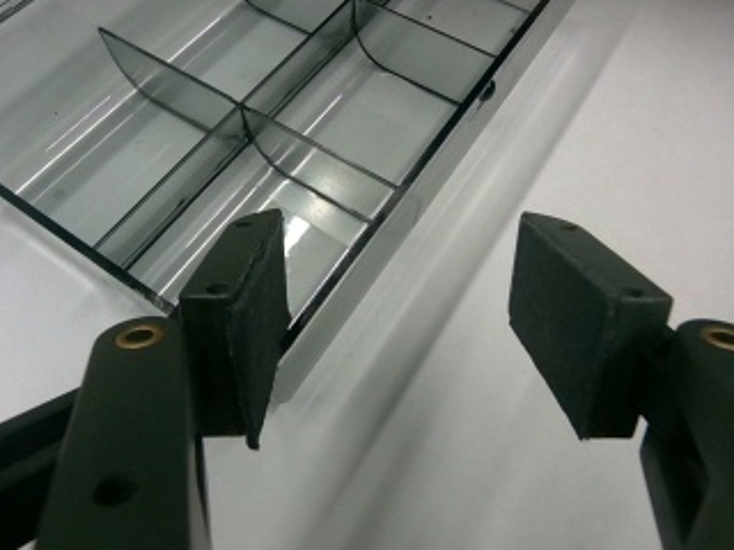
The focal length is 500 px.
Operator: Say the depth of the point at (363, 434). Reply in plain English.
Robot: The distance from the camera to the point at (363, 434) comes out to 13.0 cm.
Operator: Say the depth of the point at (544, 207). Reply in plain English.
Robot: The distance from the camera to the point at (544, 207) comes out to 16.1 cm.
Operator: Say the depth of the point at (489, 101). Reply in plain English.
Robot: The distance from the camera to the point at (489, 101) comes out to 17.1 cm.
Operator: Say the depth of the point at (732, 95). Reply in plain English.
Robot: The distance from the camera to the point at (732, 95) comes out to 18.3 cm.
